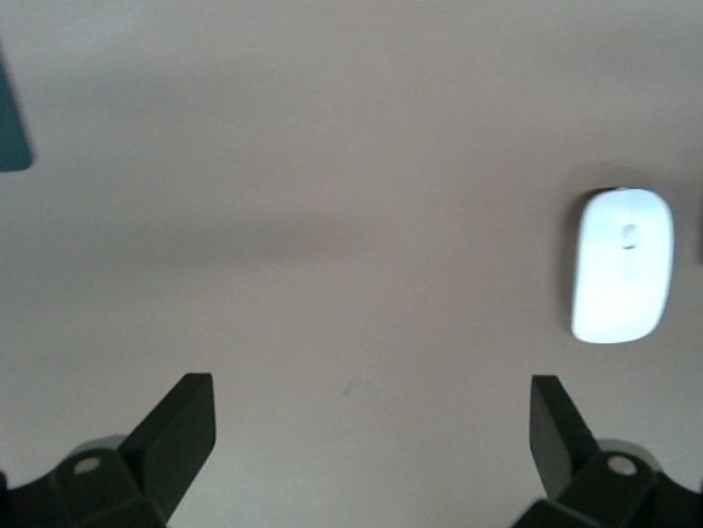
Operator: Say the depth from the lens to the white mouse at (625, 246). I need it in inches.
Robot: 13.2 in from the camera.
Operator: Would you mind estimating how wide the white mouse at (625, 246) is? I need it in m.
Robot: 0.060 m wide.
